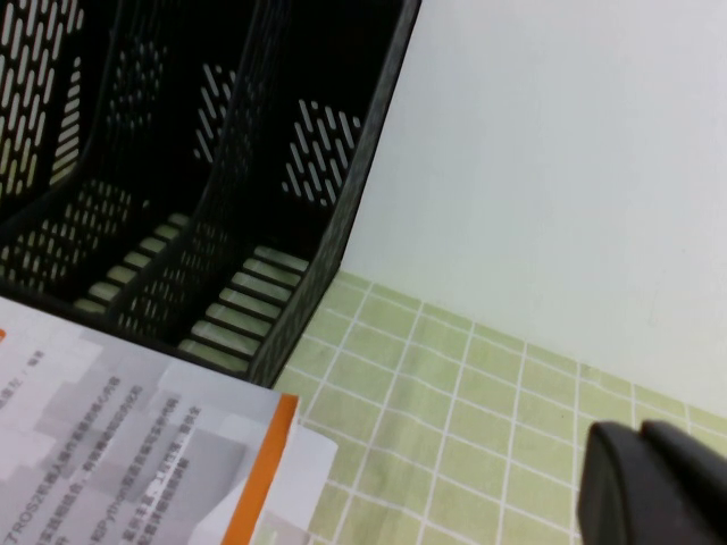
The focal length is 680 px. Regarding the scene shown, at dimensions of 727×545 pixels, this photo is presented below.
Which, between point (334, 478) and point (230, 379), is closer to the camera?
point (230, 379)

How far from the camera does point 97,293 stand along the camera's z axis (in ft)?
1.653

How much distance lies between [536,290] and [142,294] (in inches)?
12.58

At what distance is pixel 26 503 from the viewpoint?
0.210 meters

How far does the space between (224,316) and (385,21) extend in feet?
0.795

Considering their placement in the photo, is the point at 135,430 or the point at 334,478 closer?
the point at 135,430

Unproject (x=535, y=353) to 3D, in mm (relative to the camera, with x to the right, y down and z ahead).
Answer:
(152, 62, 579)

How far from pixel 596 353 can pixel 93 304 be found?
1.316ft

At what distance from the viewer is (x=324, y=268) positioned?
495 millimetres

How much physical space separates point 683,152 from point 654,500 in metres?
0.444

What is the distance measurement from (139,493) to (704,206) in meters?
0.433

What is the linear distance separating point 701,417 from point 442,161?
307 millimetres

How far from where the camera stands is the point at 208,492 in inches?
8.81

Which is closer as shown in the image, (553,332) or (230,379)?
(230,379)

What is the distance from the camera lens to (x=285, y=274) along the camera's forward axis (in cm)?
57.6

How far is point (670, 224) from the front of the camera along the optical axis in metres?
0.503

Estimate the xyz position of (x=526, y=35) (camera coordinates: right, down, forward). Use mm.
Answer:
(114, -163, 459)

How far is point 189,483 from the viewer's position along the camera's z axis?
0.225 m

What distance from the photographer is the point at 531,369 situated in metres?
0.561

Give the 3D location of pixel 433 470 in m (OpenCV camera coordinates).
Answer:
(0.052, 0.126, 0.453)

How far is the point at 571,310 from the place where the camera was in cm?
56.2
